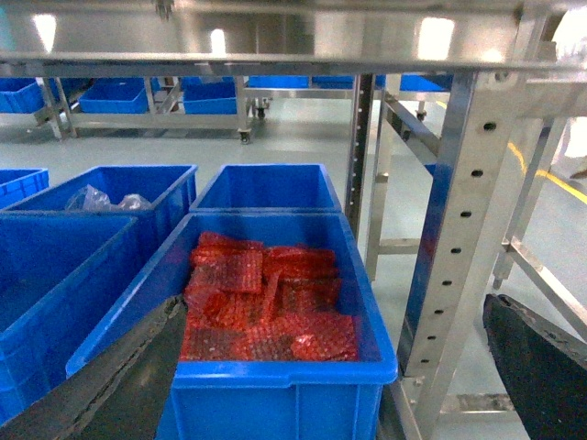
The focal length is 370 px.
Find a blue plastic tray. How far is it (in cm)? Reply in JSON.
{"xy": [255, 187], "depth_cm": 125.9}
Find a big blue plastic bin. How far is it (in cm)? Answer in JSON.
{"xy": [19, 183], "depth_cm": 110.5}
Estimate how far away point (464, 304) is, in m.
0.506
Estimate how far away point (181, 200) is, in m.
1.077
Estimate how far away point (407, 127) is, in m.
0.771
